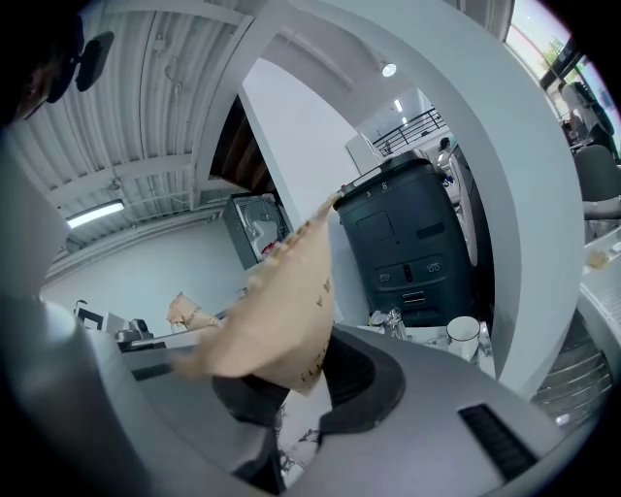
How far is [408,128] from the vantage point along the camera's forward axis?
367.5cm

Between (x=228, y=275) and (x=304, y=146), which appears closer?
(x=304, y=146)

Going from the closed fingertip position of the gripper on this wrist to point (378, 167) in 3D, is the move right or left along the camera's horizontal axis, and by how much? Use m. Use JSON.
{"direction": "right", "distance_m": 0.269}

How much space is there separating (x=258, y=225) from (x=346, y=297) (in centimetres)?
121.2

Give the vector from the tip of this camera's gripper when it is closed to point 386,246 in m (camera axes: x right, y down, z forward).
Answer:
(0.351, -0.066, 0.521)

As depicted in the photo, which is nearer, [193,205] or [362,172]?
[362,172]

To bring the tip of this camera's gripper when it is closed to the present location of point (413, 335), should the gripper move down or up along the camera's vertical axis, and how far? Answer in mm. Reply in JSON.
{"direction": "down", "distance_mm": 190}

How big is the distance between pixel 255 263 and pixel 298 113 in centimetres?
166.4

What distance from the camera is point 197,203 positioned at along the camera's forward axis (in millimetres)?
2197

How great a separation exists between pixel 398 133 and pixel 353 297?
607.1cm

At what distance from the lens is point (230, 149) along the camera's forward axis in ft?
5.127

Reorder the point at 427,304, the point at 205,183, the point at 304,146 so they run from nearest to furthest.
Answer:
the point at 427,304 → the point at 304,146 → the point at 205,183

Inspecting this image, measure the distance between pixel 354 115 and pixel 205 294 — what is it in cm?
645.2

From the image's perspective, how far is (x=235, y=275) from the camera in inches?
112.09

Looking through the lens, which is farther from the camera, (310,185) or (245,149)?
(245,149)

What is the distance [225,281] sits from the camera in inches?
105.76

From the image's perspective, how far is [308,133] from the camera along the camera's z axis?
1.173 metres

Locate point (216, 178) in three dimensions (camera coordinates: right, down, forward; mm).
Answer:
(-1478, -1106, 1914)

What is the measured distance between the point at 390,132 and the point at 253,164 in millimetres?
5201

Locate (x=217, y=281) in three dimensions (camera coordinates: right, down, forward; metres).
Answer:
(-1.874, 0.660, 2.591)

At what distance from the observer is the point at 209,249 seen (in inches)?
103.67

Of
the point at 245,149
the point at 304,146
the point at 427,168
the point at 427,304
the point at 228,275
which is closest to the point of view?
the point at 427,168

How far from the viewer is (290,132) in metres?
0.987

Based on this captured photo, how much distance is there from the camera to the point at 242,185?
2.176m

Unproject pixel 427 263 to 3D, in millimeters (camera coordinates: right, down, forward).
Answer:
(497, 63, 530)

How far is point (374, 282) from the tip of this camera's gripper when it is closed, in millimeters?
720

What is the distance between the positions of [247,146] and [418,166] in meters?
2.045
